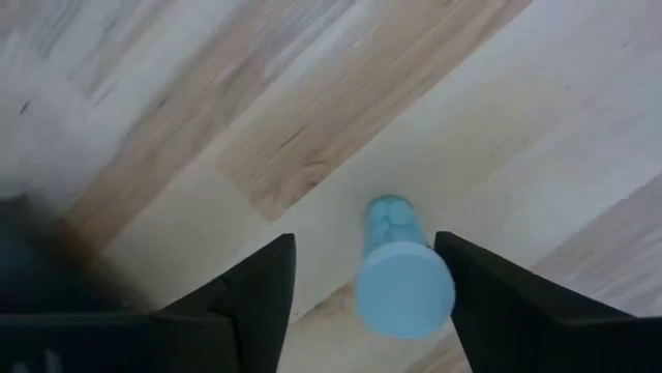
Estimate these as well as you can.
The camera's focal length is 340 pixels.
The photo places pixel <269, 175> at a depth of 14.6cm.
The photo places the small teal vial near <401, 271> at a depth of 8.9cm.
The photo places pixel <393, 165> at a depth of 14.2cm.
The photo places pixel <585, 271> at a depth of 14.9cm.
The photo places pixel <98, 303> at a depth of 15.1cm.
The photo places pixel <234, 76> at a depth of 13.7cm.
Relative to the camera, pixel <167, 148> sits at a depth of 14.6cm.
